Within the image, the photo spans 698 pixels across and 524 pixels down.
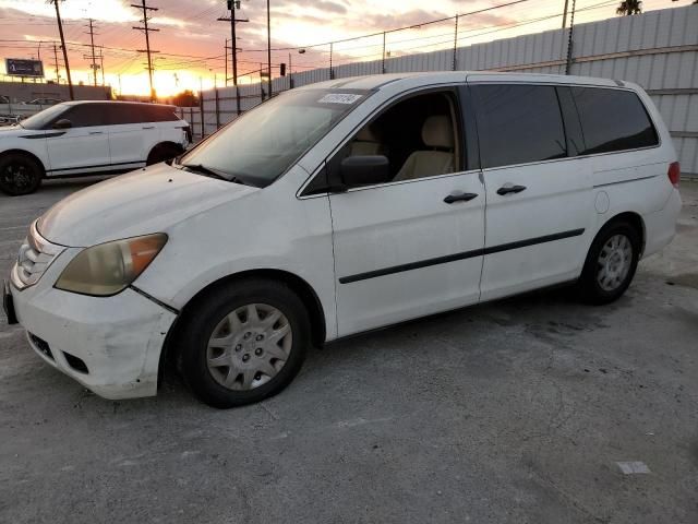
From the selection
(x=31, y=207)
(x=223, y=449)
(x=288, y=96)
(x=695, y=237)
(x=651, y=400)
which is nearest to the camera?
(x=223, y=449)

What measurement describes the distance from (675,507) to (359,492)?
1.28 meters

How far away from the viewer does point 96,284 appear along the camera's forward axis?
255 cm

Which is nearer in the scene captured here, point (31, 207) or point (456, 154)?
point (456, 154)

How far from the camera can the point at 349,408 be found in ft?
9.71

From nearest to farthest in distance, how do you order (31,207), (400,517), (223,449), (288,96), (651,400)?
(400,517), (223,449), (651,400), (288,96), (31,207)

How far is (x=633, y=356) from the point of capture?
3.62 m

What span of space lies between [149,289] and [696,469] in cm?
259

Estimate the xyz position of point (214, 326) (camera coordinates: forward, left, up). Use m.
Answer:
(2.71, 0.66, -0.32)

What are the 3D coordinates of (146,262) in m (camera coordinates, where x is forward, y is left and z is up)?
(2.56, 0.93, 0.00)

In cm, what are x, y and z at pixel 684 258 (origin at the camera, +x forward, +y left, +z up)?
(593, -358, 4)

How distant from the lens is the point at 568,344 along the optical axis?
149 inches

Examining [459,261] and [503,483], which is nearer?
[503,483]

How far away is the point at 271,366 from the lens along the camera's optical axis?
298cm

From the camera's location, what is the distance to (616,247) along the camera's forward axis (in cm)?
434

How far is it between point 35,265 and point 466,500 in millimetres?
2295

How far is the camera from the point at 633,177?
4.23 meters

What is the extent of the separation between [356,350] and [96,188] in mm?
1942

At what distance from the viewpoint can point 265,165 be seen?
3.11 meters

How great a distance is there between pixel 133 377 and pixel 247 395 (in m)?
0.59

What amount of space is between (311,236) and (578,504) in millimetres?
1708

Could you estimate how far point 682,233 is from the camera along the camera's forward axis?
7.00 meters
